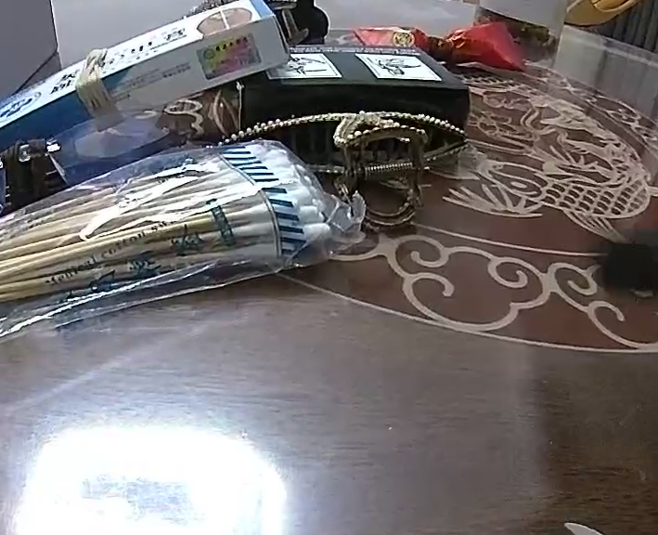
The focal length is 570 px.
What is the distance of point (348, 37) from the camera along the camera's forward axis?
1.368 feet

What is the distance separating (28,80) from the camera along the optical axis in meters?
0.334

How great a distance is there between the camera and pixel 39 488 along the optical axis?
118 millimetres

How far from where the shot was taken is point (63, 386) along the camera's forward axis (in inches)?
5.64

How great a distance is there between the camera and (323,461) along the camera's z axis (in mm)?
134

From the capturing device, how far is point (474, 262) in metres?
0.204

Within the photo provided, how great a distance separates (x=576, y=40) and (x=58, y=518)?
0.646 metres

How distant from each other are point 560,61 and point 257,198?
40.2cm

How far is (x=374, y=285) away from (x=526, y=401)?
0.203ft

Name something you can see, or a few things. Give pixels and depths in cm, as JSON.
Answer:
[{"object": "brown desk", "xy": [266, 422], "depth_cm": 14.1}]

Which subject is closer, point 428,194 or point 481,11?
point 428,194

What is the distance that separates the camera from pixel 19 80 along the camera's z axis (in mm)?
317

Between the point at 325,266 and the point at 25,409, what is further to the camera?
the point at 325,266

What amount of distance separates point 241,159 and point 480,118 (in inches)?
7.07

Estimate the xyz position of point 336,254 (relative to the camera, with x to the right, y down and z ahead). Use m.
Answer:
(0.003, -0.004, 0.198)

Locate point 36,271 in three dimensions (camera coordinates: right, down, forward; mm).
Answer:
(-87, -2, 157)

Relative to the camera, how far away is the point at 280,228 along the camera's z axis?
0.177 m

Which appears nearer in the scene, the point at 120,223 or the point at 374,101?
the point at 120,223
